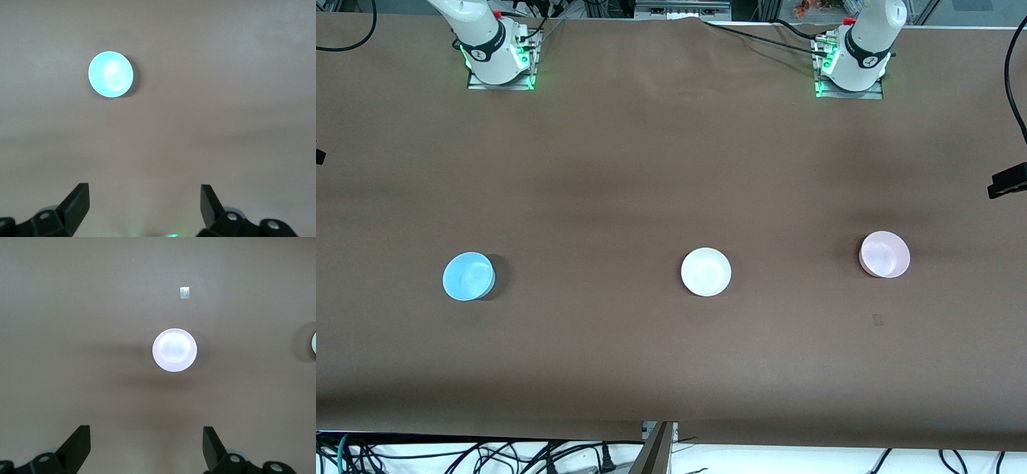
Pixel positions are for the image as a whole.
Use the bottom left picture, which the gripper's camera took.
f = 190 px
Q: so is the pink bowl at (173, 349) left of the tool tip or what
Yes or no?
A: No
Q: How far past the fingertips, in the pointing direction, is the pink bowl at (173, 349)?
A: Roughly 15.7 inches ahead of the tips.
